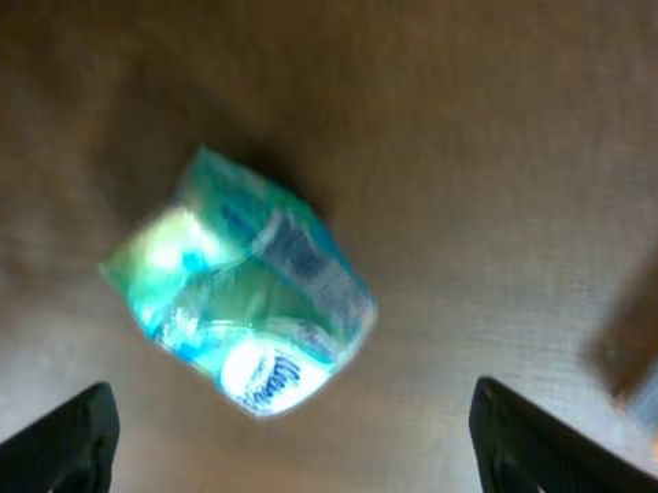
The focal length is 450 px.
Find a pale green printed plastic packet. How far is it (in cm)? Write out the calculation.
Position in the image: (233, 275)
Endpoints: (160, 214), (340, 366)
Size in the image = √((340 − 160)² + (366 − 214)²) = 236 px
Real size ≈ 5.8 cm
Depth = focal length × real size ÷ size in the image = 450 × 5.8 ÷ 236 = 11.1 cm
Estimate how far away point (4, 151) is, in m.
0.155
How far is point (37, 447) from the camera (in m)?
0.067
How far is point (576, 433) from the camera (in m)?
0.069
